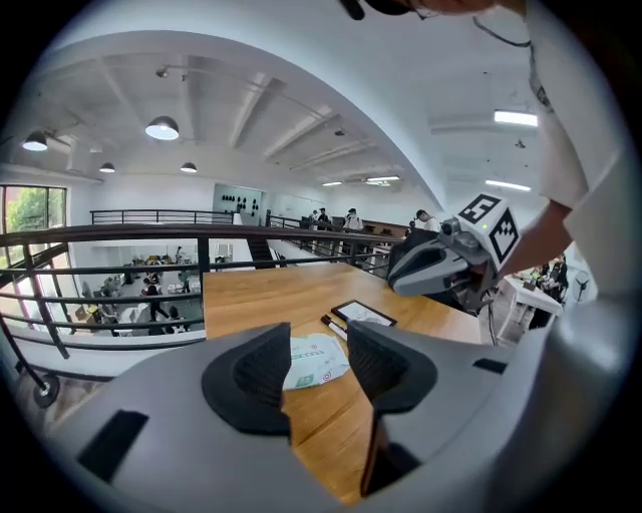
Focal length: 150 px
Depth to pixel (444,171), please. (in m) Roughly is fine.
3.6 m
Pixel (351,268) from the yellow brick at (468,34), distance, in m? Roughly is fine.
no yellow brick in this image
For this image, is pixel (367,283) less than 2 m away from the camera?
yes
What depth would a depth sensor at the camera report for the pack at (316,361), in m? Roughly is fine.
0.3 m
